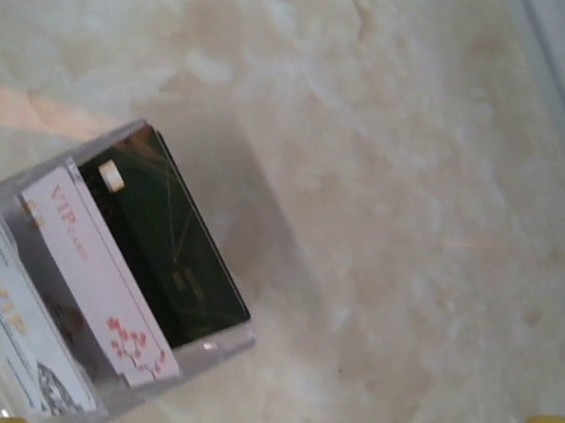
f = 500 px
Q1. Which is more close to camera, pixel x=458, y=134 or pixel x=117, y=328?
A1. pixel x=117, y=328

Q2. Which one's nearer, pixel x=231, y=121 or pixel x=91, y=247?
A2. pixel x=91, y=247

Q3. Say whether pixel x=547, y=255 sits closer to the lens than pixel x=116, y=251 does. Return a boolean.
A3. false

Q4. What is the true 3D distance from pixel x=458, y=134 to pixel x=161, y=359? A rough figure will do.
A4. approx. 240mm

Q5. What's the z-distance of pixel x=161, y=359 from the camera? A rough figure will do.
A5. approx. 198mm

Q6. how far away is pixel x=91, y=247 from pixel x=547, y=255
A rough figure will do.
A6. approx. 301mm

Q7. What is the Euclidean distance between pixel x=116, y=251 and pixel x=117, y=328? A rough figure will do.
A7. approx. 33mm

